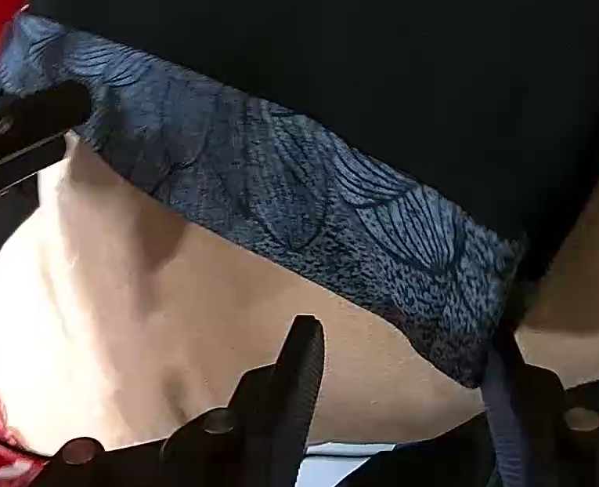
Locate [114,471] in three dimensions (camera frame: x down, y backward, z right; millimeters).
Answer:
(41, -76, -35)

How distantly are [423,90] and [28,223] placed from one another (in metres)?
0.439

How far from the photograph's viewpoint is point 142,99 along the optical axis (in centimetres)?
17.0

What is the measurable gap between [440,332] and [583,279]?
0.038 m

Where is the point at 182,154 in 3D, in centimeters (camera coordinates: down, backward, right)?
(-2.9, -15.9, -4.0)

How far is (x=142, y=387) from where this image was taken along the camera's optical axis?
10.13 inches

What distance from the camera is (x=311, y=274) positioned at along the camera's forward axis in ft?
0.452

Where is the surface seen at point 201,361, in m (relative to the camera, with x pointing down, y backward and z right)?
(0.050, -0.201, -0.043)

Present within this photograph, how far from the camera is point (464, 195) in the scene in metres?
0.102

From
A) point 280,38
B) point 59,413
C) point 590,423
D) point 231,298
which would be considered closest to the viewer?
point 590,423

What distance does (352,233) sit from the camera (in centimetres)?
12.2

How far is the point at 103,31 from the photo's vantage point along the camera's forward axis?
0.609 feet

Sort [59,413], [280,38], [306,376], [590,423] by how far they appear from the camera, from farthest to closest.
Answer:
[59,413], [280,38], [306,376], [590,423]

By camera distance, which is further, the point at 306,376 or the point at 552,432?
the point at 306,376

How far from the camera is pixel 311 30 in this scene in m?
0.121

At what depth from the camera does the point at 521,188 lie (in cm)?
9.5

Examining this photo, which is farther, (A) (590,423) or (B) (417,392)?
(B) (417,392)

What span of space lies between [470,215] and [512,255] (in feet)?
0.042

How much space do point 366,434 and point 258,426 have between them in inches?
3.68

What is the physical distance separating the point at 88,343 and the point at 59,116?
0.186 metres

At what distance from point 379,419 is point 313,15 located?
0.412 feet

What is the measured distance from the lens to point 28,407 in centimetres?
52.7
